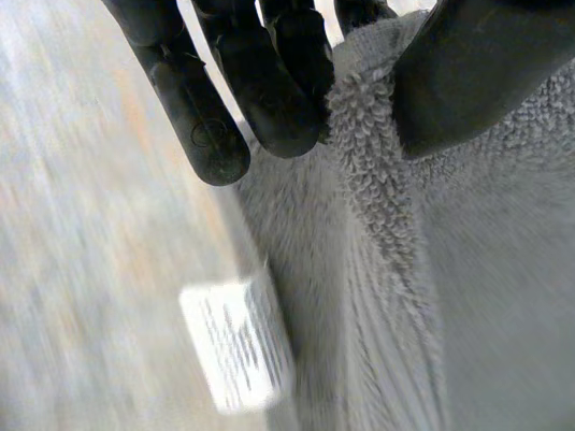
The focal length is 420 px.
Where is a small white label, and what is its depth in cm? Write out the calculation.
Position in the image: (238, 346)
Endpoints: (222, 282), (258, 408)
Span in pixels = √((258 - 222)² + (408 - 282)²) = 131 px
True span ≈ 14.7 cm
Distance = focal length · true span / span in pixels = 420 · 14.7 / 131 = 47.1 cm
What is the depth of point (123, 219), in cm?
49.5
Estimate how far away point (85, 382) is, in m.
0.450
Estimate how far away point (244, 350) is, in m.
0.485
